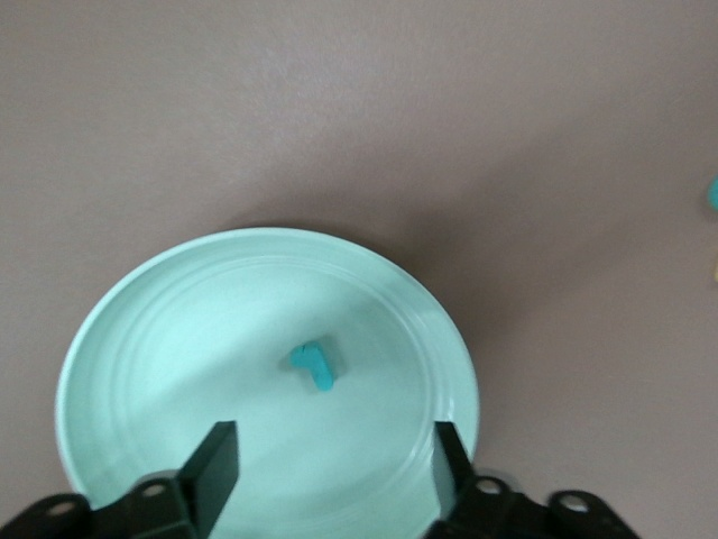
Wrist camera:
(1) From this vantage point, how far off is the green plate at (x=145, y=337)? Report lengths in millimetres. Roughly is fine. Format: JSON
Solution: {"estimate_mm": 208}
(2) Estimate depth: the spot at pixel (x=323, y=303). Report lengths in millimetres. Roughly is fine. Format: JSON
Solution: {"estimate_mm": 216}
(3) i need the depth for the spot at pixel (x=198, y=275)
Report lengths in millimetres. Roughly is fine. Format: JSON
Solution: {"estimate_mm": 200}
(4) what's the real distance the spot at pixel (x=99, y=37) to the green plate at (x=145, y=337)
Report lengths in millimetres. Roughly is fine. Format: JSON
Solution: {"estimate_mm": 134}
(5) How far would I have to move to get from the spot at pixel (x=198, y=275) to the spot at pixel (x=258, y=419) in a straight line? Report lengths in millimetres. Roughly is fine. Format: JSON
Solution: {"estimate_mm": 84}
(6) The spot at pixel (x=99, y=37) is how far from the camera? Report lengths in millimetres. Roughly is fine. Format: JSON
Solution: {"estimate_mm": 185}
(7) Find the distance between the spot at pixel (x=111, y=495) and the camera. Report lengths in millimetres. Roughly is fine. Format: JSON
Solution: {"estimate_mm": 212}
